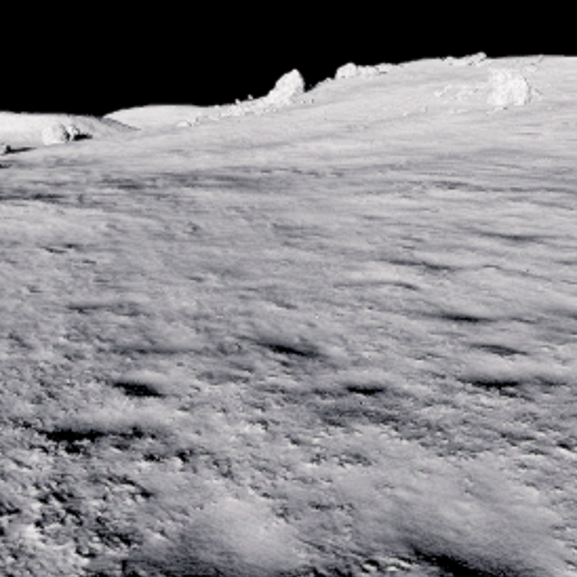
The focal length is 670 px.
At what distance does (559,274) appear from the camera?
449 inches

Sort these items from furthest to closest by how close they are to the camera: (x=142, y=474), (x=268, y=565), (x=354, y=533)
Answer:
(x=142, y=474) → (x=354, y=533) → (x=268, y=565)

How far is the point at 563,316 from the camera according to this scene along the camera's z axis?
938 cm

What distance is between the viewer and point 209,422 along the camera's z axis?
6.41 meters

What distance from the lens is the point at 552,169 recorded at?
77.5 feet

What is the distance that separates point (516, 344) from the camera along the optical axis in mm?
8365

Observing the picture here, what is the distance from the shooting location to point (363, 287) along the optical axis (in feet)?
35.8

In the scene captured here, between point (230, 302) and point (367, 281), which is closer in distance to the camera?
point (230, 302)

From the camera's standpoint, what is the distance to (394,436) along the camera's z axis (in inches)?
242

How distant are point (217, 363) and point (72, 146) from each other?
5510 cm

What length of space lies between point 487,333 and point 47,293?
261 inches

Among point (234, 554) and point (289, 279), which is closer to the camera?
point (234, 554)

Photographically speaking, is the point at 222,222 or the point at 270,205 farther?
the point at 270,205

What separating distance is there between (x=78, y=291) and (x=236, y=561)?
7.18 meters

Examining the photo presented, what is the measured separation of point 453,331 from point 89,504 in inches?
204

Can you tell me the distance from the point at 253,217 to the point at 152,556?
13.2 meters

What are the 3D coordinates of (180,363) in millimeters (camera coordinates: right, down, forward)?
(-1232, 773, 7837)

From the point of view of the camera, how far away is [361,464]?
5685mm

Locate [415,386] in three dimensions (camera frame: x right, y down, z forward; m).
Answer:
(1.28, 0.92, 7.20)

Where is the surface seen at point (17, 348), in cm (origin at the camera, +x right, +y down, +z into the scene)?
(-328, 66, 831)

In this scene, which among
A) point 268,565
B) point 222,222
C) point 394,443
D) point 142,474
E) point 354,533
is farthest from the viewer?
point 222,222

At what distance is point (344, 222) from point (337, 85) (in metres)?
47.9

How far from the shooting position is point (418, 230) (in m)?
15.1
